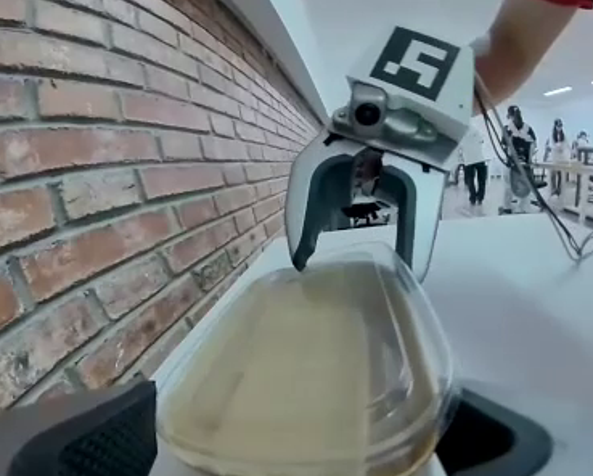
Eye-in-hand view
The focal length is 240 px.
Compare point (90, 211) with point (500, 307): which one is closer to the camera?
=> point (500, 307)
Depth estimate for point (241, 126), please. Give it in cm.
=> 67
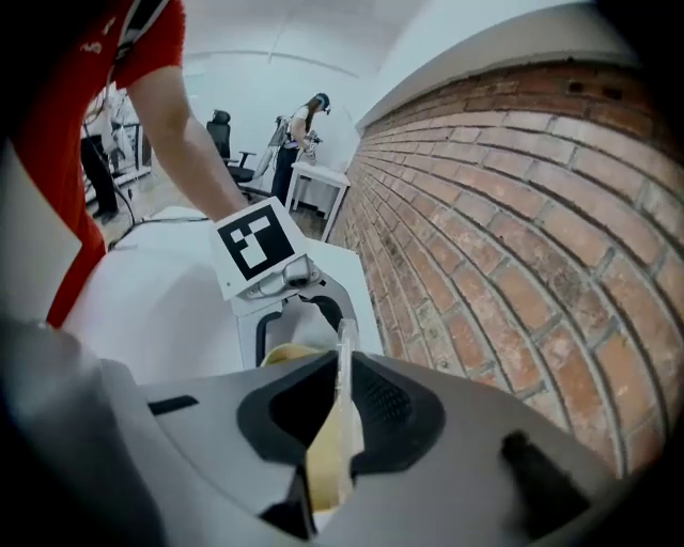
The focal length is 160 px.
Compare point (279, 151) with point (389, 324): which one is closer to the camera?
=> point (389, 324)
Depth estimate for point (376, 125), please. Give it in cm.
=> 122
